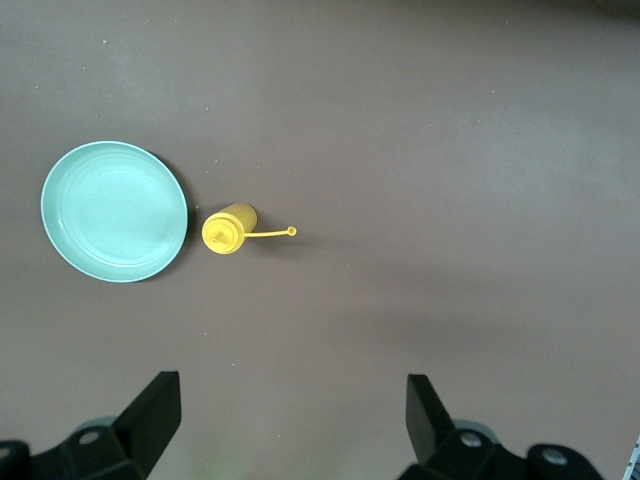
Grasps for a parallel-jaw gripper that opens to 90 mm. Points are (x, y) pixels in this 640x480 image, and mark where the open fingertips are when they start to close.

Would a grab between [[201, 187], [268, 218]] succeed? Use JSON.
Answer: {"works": false, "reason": "misses"}

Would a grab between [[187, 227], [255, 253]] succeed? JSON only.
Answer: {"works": true}

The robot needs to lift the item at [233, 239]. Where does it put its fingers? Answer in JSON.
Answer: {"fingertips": [[197, 206], [252, 254]]}

